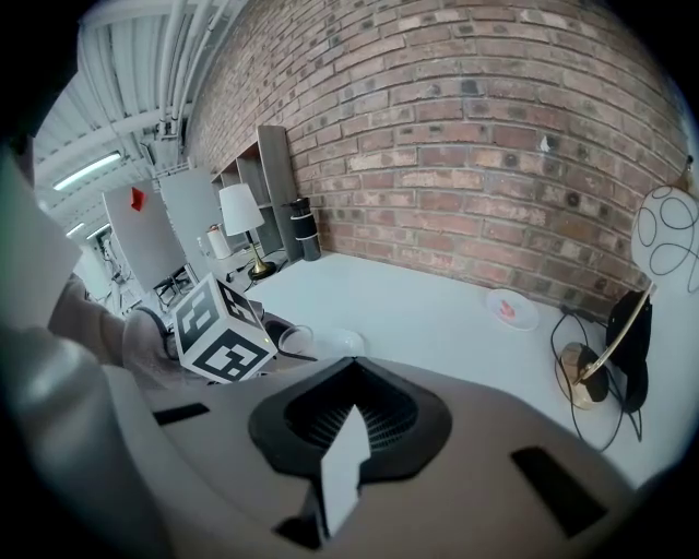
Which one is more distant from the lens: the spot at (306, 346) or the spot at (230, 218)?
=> the spot at (230, 218)
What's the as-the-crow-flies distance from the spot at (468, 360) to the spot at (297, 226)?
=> 65.1 cm
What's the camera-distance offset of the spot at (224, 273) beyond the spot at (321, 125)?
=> 29.9 cm
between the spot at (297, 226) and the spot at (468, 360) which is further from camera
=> the spot at (297, 226)
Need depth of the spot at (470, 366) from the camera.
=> 24.7 cm
